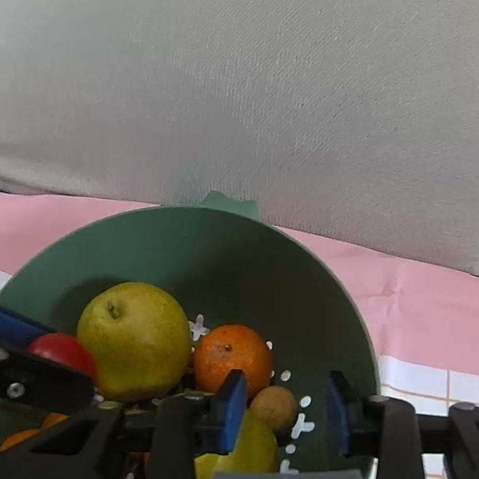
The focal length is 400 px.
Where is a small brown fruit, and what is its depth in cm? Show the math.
Position in the image: (273, 406)
Edge pixels: (260, 392), (293, 422)
Apparent size = √((293 - 260)² + (422 - 392)²) = 45 px
Actual size ≈ 2.4 cm
Distance = focal length · actual size / apparent size = 400 · 2.4 / 45 = 21.3 cm
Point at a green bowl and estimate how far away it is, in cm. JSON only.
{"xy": [209, 254], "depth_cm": 21.1}
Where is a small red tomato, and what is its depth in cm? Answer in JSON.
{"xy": [62, 351], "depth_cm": 13.1}
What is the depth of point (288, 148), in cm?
29.4
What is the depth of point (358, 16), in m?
0.235
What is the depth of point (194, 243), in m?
0.209
